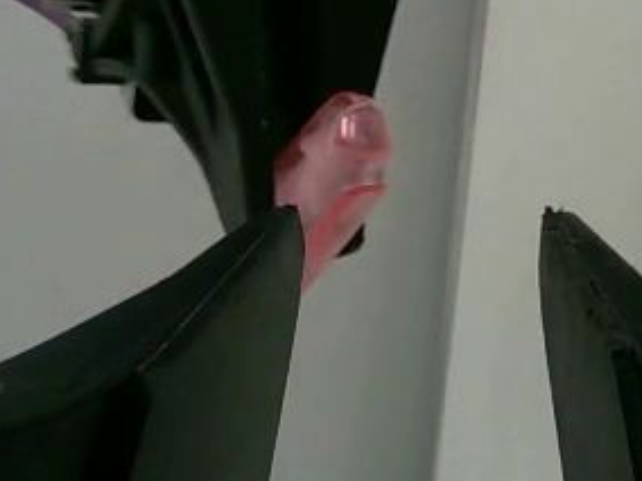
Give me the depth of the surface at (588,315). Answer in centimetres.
Maybe 9.8 cm.
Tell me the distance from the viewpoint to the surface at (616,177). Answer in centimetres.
That's 47.9 cm.
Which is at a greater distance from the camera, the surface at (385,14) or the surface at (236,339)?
The more distant is the surface at (385,14).
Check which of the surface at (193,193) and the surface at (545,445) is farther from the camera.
The surface at (193,193) sits farther back.
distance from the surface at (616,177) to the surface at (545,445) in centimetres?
Roughly 15.8 cm.
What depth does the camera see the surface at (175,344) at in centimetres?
That's 9.5 cm.
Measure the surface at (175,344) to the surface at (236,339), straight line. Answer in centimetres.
Around 2.0 cm.
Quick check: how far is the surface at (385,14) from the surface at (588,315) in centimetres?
Somewhere around 12.5 cm.
